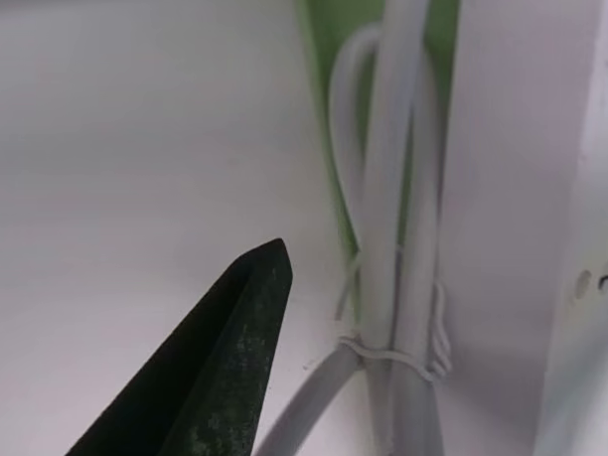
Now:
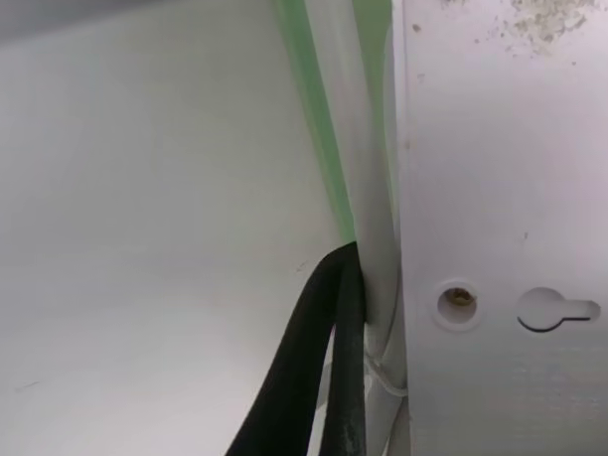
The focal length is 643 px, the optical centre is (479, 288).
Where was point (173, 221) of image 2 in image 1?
[141, 286]
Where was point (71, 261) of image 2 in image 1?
[9, 316]
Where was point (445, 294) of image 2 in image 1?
moved
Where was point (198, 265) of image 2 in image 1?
hidden
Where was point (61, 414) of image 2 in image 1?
out of view
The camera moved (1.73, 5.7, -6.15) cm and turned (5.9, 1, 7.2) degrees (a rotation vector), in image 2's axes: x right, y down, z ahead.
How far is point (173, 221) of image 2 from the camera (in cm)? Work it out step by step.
In image 1: (141, 286)
Lens distortion: small
With the camera's turn undone = (141, 286) rotated by (-5.9, -1, -7.2) degrees = (130, 397)
Parallax in y = 397 − 221 = 176 px
Pixels from centre = 397 − 288 = 109 px
Depth = (focal length × move down − pixels from centre × move ahead) ÷ parallax = (643 × 5.7 − 109 × (-6.15)) ÷ 176 = (3665.1 − (-670.35)) ÷ 176 = 4335.45 ÷ 176 = 24.6 cm
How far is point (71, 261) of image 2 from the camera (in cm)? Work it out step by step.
In image 1: (9, 316)
Lens distortion: too large to triangulate
Depth ≈ 25.0 cm
